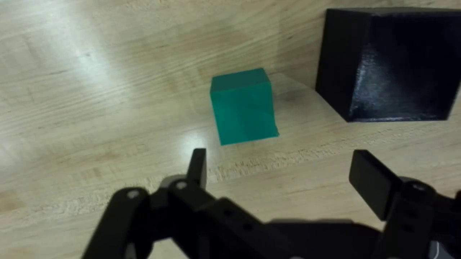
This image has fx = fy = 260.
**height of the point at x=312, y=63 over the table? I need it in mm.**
0 millimetres

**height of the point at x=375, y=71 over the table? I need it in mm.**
72 millimetres

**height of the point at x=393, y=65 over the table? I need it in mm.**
72 millimetres

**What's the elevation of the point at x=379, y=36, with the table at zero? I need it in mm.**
72 millimetres

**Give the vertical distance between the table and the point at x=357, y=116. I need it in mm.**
71 millimetres

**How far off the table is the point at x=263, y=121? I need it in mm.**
47 millimetres

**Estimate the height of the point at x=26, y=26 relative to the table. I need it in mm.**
0 millimetres

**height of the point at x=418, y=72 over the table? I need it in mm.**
73 millimetres

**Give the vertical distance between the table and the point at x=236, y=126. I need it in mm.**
47 millimetres

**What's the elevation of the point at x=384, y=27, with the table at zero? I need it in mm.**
72 millimetres

